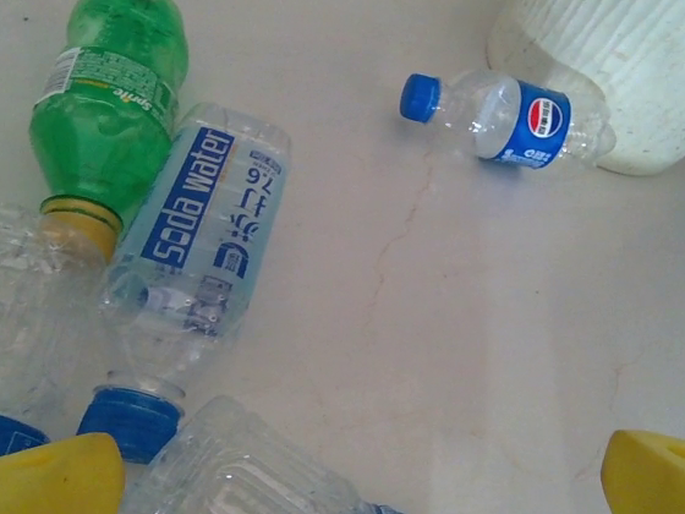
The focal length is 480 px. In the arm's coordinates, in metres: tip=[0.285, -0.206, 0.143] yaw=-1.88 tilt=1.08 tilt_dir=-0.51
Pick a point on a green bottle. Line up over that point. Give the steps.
Green bottle: pixel (100, 131)
Where the gripper would land: (287, 508)
Gap right in the image ≈ -0.091 m
Gap up in the image ≈ 0.145 m
Image right, in the arm's axes = (cos(yaw), sin(yaw)) = (cos(-1.88), sin(-1.88)) = (-0.304, -0.953)
Image up, in the arm's axes = (-sin(yaw), cos(yaw)) = (0.953, -0.304)
Move = gap right × image right + gap up × image up = -0.091 × (-0.304, -0.953) + 0.145 × (0.953, -0.304) = (0.166, 0.043) m
Target = tip + move = (0.285, -0.206) + (0.166, 0.043) = (0.451, -0.163) m
Distance to move = √(0.166² + 0.043²) = 0.171 m
Lined up to begin with (within 0.02 m)? 0.171 ≥ 0.02, so no
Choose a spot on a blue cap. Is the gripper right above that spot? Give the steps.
Blue cap: pixel (421, 92)
Where the gripper would land: (287, 508)
Gap right in the image ≈ 0.075 m
Gap up in the image ≈ 0.257 m
Image right, in the arm's axes = (cos(yaw), sin(yaw)) = (cos(-1.88), sin(-1.88)) = (-0.304, -0.953)
Image up, in the arm's axes = (-sin(yaw), cos(yaw)) = (0.953, -0.304)
Move = gap right × image right + gap up × image up = 0.075 × (-0.304, -0.953) + 0.257 × (0.953, -0.304) = (0.222, -0.150) m
Target = tip + move = (0.285, -0.206) + (0.222, -0.150) = (0.507, -0.356) m
Distance to move = √(0.222² + (-0.150)²) = 0.268 m
Lined up (within 0.02 m)? 0.268 ≥ 0.02, so no
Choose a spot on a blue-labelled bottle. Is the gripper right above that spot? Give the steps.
Blue-labelled bottle: pixel (182, 273)
Where the gripper would land: (287, 508)
Gap right in the image ≈ -0.044 m
Gap up in the image ≈ 0.079 m
Image right, in the arm's axes = (cos(yaw), sin(yaw)) = (cos(-1.88), sin(-1.88)) = (-0.304, -0.953)
Image up, in the arm's axes = (-sin(yaw), cos(yaw)) = (0.953, -0.304)
Move = gap right × image right + gap up × image up = -0.044 × (-0.304, -0.953) + 0.079 × (0.953, -0.304) = (0.089, 0.018) m
Target = tip + move = (0.285, -0.206) + (0.089, 0.018) = (0.374, -0.188) m
Distance to move = √(0.089² + 0.018²) = 0.091 m
Lined up (within 0.02 m)? 0.091 ≥ 0.02, so no
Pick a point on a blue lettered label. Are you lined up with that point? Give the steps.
Blue lettered label: pixel (538, 137)
Where the gripper would land: (287, 508)
Gap right in the image ≈ 0.161 m
Gap up in the image ≈ 0.241 m
Image right, in the arm's axes = (cos(yaw), sin(yaw)) = (cos(-1.88), sin(-1.88)) = (-0.304, -0.953)
Image up, in the arm's axes = (-sin(yaw), cos(yaw)) = (0.953, -0.304)
Move = gap right × image right + gap up × image up = 0.161 × (-0.304, -0.953) + 0.241 × (0.953, -0.304) = (0.181, -0.227) m
Target = tip + move = (0.285, -0.206) + (0.181, -0.227) = (0.466, -0.433) m
Distance to move = √(0.181² + (-0.227)²) = 0.290 m
Lined up (within 0.02 m)? 0.290 ≥ 0.02, so no
